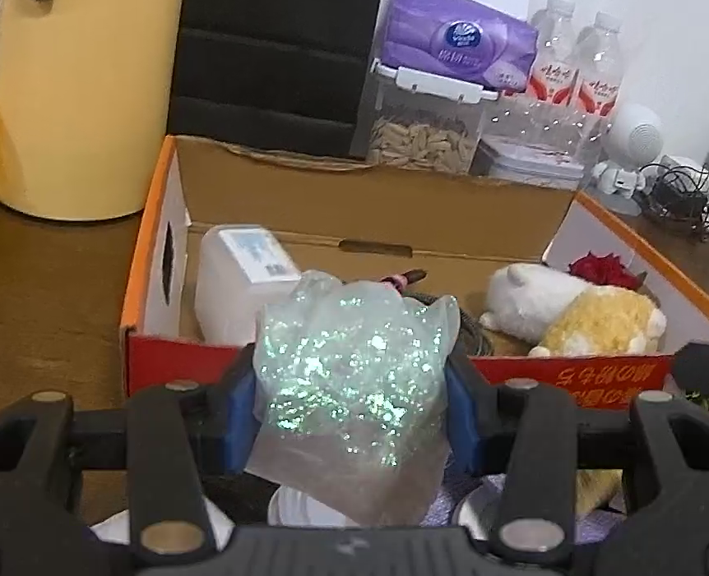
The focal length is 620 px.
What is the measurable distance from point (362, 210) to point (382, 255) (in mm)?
39

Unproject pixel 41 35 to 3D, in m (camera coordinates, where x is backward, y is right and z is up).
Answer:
(-0.339, -0.206, 0.158)

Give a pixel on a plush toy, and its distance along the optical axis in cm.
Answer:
[572, 311], 32.5 cm

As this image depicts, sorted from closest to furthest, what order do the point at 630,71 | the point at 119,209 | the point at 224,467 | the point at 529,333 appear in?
the point at 224,467
the point at 529,333
the point at 119,209
the point at 630,71

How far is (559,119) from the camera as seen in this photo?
65.8 centimetres

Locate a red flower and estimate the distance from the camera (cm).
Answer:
(601,269), 41.4 cm

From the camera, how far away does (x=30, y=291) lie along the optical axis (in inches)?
13.08

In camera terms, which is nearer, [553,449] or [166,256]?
[553,449]

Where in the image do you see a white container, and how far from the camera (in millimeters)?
(240, 282), 274 millimeters

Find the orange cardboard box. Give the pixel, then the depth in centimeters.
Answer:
(621, 371), 27.3 centimeters

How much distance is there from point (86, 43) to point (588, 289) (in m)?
0.361

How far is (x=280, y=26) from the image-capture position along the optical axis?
502 millimetres

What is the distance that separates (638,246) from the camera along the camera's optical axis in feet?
1.350

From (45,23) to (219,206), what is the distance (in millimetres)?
179

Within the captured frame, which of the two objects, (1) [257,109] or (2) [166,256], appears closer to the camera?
(2) [166,256]

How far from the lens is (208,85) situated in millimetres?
519

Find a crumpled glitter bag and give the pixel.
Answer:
[349, 389]

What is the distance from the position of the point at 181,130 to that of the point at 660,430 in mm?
520

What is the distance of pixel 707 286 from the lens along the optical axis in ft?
1.828

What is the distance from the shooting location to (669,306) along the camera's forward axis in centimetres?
37.4

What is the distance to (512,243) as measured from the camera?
500 mm

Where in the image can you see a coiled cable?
(470, 320)

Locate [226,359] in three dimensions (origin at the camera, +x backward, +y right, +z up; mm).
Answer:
(-221, -46, -27)
